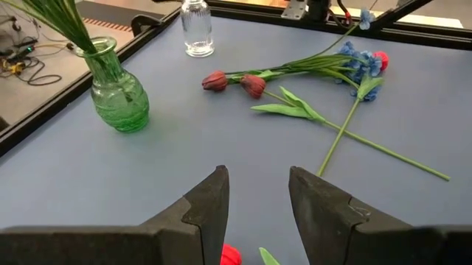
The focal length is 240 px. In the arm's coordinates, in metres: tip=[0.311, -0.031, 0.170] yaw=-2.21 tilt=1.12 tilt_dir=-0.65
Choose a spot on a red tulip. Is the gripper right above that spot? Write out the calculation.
Red tulip: pixel (215, 82)
Spot straight below the gripper: below the image
Gap right in the image ≈ -0.047 m
Gap up in the image ≈ 0.295 m
Image right, in the arm's axes = (cos(yaw), sin(yaw)) = (cos(-2.21), sin(-2.21)) = (-0.597, -0.803)
Image up, in the arm's axes = (-sin(yaw), cos(yaw)) = (0.803, -0.597)
Move = gap right * image right + gap up * image up = -0.047 * (-0.597, -0.803) + 0.295 * (0.803, -0.597) = (0.265, -0.138) m
Target = tip + move = (0.311, -0.031) + (0.265, -0.138) = (0.576, -0.169) m
Length of the move = sqrt(0.265^2 + (-0.138)^2) = 0.299 m
Lined up (within 0.02 m)? 0.299 >= 0.02, so no
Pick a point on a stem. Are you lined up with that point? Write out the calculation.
Stem: pixel (358, 100)
Spot straight below the gripper: below the image
Gap right in the image ≈ 0.195 m
Gap up in the image ≈ 0.258 m
Image right, in the arm's axes = (cos(yaw), sin(yaw)) = (cos(-2.21), sin(-2.21)) = (-0.597, -0.803)
Image up, in the arm's axes = (-sin(yaw), cos(yaw)) = (0.803, -0.597)
Move = gap right * image right + gap up * image up = 0.195 * (-0.597, -0.803) + 0.258 * (0.803, -0.597) = (0.091, -0.311) m
Target = tip + move = (0.311, -0.031) + (0.091, -0.311) = (0.402, -0.342) m
Length of the move = sqrt(0.091^2 + (-0.311)^2) = 0.324 m
Lined up (within 0.02 m)? 0.324 >= 0.02, so no
